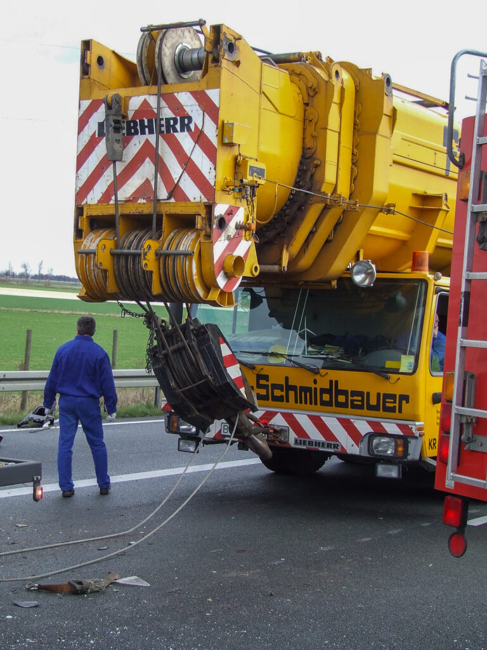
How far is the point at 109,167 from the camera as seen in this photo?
6219 millimetres

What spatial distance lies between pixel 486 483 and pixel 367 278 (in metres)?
2.89

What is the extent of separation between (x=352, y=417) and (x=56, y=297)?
7461 centimetres

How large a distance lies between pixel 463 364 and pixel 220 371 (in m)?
1.99

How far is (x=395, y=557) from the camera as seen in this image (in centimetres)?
587

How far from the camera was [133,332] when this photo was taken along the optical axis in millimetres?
50750

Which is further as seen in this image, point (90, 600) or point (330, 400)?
point (330, 400)

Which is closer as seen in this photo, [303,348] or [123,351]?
[303,348]

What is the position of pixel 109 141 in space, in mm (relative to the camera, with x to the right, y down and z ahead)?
(-1019, -1390, 6090)

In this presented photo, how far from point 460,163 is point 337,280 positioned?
284 centimetres

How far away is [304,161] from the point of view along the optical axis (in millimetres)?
6641

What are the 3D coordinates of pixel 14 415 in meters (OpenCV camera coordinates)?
(-3.27, 1.29, 11.45)

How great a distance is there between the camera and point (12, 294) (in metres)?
75.5

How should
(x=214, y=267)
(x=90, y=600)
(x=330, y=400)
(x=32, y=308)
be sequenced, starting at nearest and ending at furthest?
(x=90, y=600), (x=214, y=267), (x=330, y=400), (x=32, y=308)

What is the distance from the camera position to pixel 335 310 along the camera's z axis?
722cm

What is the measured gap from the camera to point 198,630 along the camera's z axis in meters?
4.37

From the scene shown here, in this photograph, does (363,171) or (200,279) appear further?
(363,171)

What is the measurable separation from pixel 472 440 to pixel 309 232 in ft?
9.94

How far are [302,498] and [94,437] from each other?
2.02 m

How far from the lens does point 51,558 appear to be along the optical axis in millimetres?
5480

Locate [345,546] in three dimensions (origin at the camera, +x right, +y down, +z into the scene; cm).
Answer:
(77, 168, 607)

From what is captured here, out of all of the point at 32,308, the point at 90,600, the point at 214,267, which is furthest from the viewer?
the point at 32,308

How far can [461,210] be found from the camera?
451 centimetres
